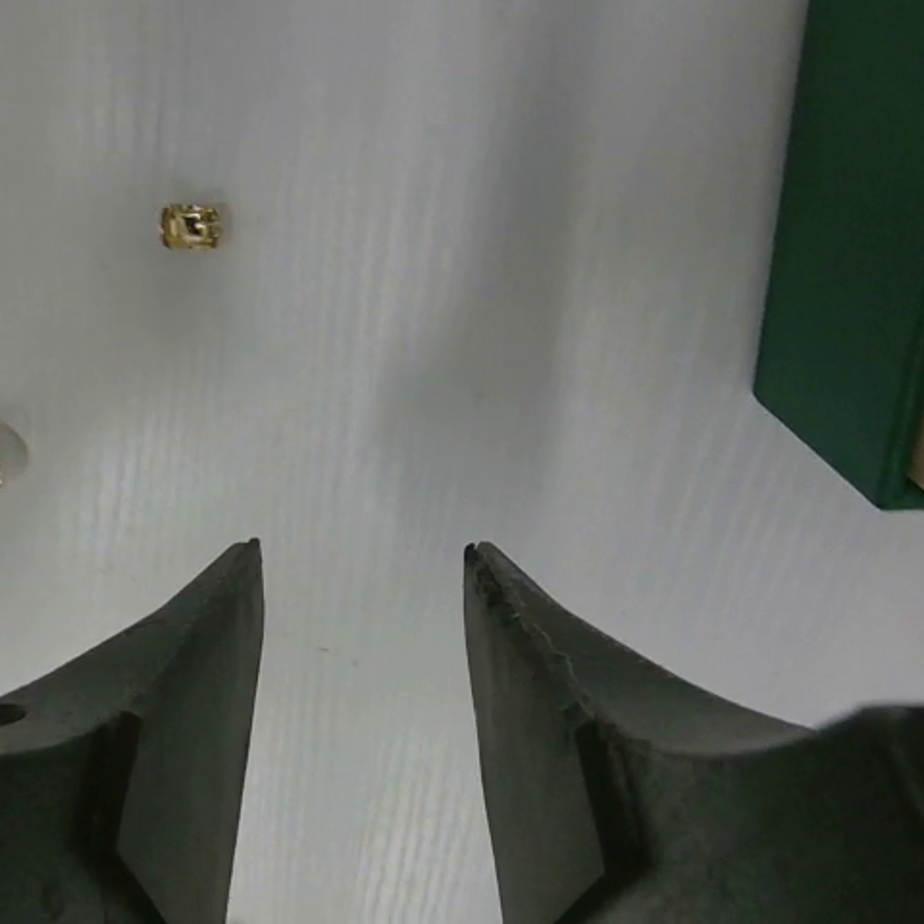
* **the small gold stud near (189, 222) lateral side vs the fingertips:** Left.
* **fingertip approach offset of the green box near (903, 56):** 4 centimeters.
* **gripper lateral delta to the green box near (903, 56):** 8 centimeters to the right.
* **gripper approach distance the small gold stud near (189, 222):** 7 centimeters.
